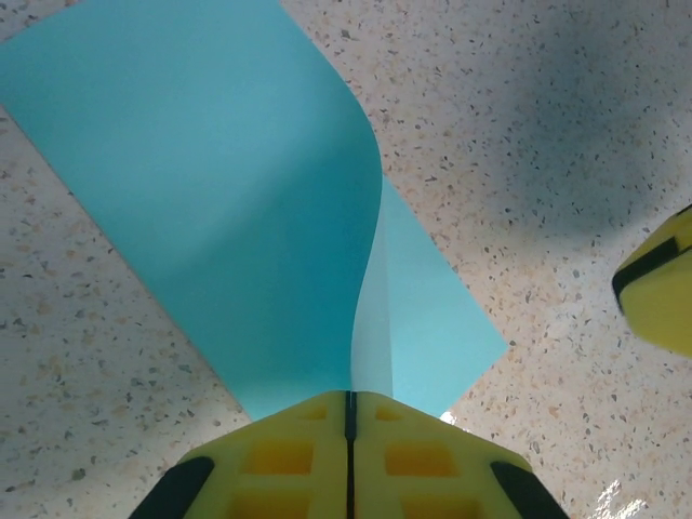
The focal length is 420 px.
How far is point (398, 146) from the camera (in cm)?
17.1
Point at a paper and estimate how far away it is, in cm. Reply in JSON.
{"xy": [200, 129], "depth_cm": 14.9}
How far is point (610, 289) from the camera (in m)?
0.194
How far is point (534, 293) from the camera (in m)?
0.182
